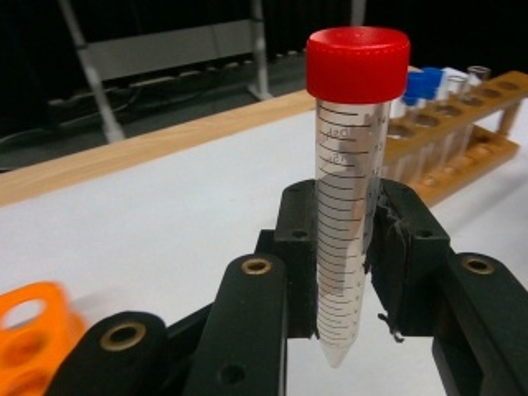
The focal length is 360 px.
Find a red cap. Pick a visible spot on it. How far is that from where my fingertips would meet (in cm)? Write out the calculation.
Where the fingertips would meet: pixel (342, 222), depth ≈ 11.4 cm
Red cap: pixel (357, 53), depth ≈ 5.9 cm
Ahead = object depth - fingertip depth = 5.9 - 11.4 = -5.5 cm
Right of the fingertips ≈ -0.2 cm
Down from the fingertips ≈ -3.1 cm
Straight-line distance = √(ahead² + right² + down²) = √((-5.5)² + (-0.2)² + (-3.1)²) = 6.3 cm
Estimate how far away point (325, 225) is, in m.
0.086
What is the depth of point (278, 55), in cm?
235.3
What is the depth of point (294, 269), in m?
0.075
